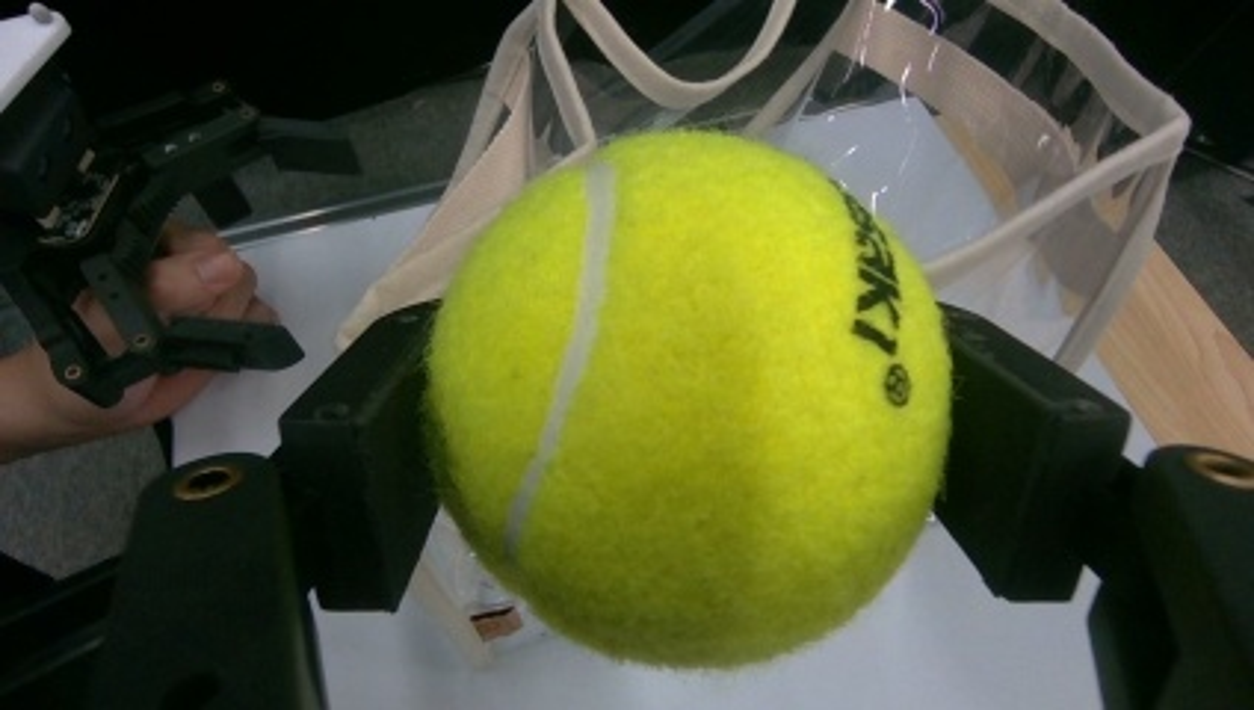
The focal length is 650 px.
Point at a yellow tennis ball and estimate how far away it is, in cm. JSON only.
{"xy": [690, 362], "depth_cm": 6.5}
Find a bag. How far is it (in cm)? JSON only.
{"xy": [974, 110], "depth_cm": 27.9}
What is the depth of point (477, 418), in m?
0.07
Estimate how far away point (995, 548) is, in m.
0.08
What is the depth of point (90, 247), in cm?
23.9
